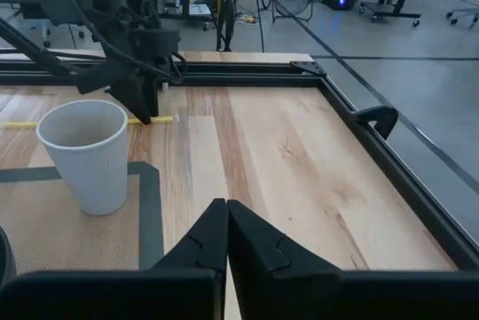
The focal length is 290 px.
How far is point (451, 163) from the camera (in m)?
1.709
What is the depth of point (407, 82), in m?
2.480
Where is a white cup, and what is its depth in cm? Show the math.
Location: (81, 130)
Edges: (82, 100), (82, 209)
Size in the image = 209 - 100 = 109 px
Real size ≈ 11.5 cm
Distance from the camera = focal length × real size / size in the image = 290 × 11.5 / 109 = 30.6 cm
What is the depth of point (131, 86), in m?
0.395
